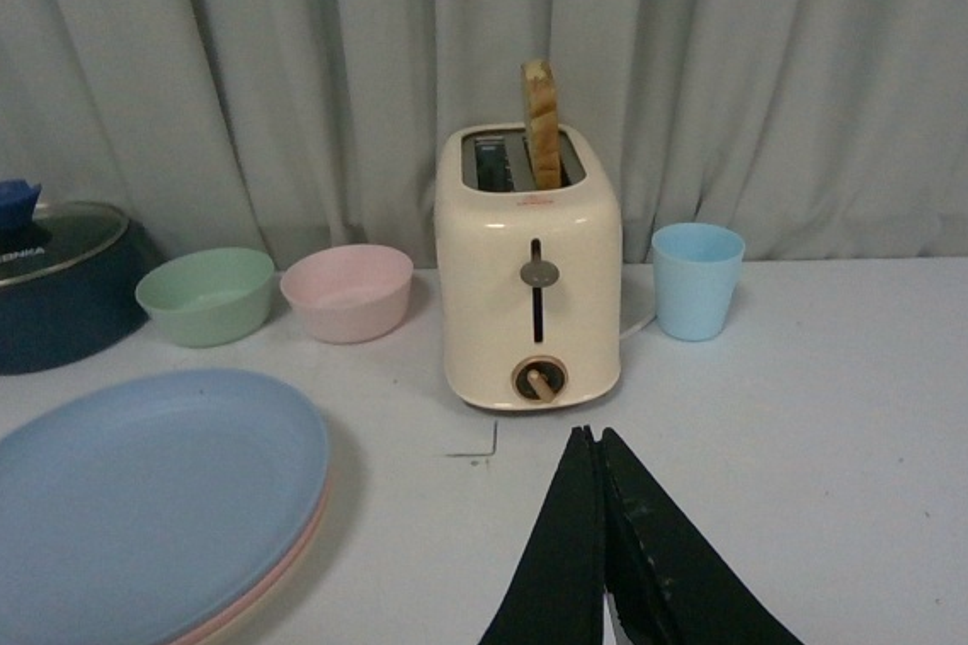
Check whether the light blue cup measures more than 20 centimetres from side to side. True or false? False
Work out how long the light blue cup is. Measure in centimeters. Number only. 10.3
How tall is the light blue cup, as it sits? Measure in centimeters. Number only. 8.2
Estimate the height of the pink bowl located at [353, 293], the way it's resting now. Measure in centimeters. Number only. 4.2
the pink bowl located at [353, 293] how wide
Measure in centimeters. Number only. 11.2
